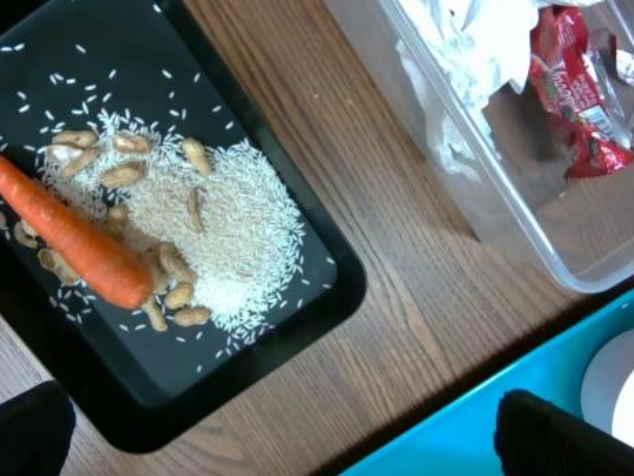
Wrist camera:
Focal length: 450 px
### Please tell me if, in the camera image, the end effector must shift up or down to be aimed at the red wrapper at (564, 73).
up

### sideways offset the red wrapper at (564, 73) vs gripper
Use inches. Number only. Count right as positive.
+6

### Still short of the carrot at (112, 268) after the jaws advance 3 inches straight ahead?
yes

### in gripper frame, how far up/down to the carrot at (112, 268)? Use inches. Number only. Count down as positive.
+2

